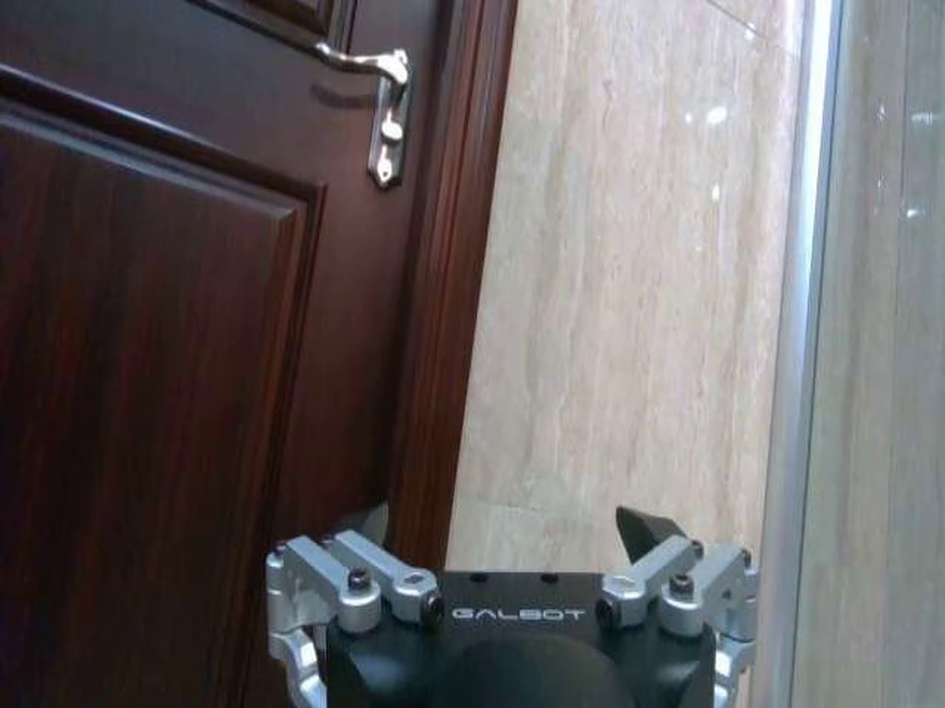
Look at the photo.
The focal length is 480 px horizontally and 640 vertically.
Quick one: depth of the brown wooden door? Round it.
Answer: Roughly 56 cm.
